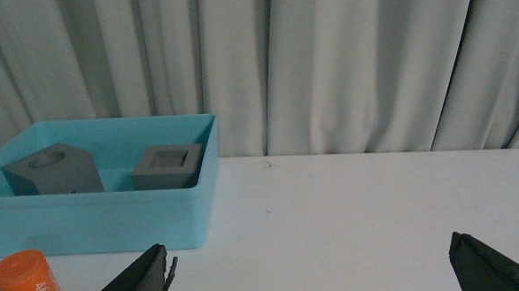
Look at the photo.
### If the square-recess cube near (166,167) is towed to the right on screen, is it being pulled toward the orange cylinder near (22,278)?
no

### Scanning the image from right to left, would you reach the orange cylinder near (22,278) after or before the gripper?
after

